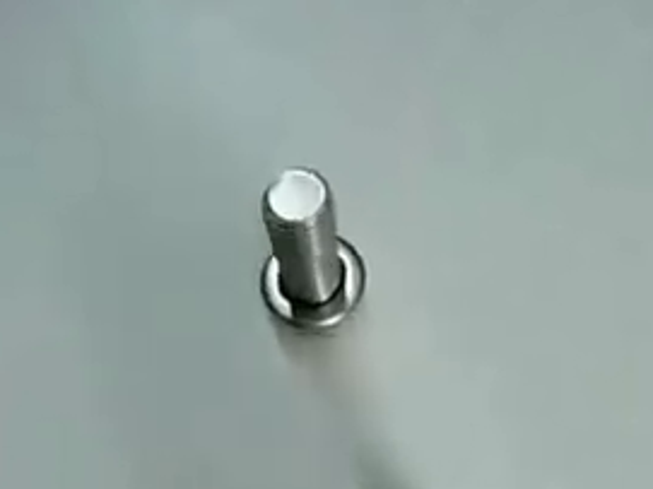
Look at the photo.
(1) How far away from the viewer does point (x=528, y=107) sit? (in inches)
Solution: Somewhere near 9 inches.
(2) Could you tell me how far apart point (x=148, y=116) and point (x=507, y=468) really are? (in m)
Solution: Close to 0.23 meters.
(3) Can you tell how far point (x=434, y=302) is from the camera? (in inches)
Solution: That's 7 inches.
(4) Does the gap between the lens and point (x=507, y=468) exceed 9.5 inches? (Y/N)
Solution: N
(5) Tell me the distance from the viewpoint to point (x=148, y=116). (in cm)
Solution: Roughly 25 centimeters from the viewpoint.
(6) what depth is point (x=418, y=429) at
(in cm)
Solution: Around 17 centimeters.
